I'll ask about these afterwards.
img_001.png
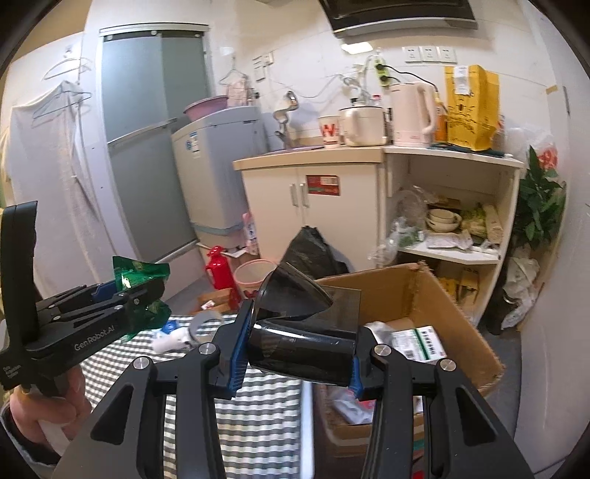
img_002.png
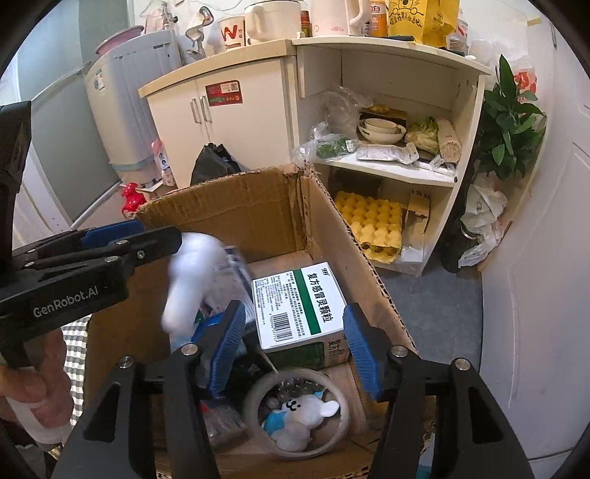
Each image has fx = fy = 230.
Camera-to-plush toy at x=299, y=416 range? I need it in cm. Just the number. 16.0
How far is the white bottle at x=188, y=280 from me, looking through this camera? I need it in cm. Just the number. 19.3
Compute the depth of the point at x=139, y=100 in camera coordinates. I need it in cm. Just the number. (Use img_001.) 99.4
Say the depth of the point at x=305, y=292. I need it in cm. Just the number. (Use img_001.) 9.9
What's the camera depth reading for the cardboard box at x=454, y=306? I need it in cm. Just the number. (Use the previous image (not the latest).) 28.5
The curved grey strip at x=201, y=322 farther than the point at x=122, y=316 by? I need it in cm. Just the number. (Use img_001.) 36.8
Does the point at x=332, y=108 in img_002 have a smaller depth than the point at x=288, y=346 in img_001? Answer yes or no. No
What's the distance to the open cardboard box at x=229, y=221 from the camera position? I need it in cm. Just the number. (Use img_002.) 28.3
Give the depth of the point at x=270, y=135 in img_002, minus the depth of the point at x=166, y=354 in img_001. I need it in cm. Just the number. 21.7
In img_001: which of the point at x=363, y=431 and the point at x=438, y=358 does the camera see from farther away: point at x=438, y=358
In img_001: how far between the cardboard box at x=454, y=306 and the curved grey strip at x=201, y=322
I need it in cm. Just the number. 51.4
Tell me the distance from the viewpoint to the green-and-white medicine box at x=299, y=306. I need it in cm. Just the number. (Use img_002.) 19.2
